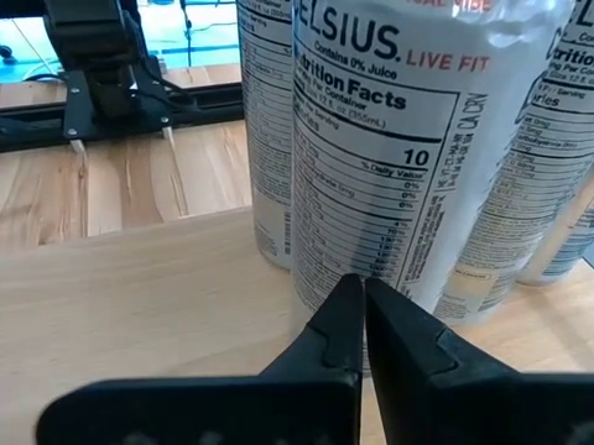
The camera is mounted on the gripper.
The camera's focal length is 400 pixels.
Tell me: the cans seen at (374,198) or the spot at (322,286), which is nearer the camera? Closer: the cans seen at (374,198)
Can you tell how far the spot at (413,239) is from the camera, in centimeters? Looks like 10.2 centimeters.
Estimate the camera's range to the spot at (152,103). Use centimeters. 55.3 centimeters.
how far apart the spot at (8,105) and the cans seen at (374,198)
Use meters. 0.662 meters or so.
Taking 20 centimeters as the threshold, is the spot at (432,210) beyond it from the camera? No.
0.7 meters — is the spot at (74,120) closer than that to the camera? Yes.
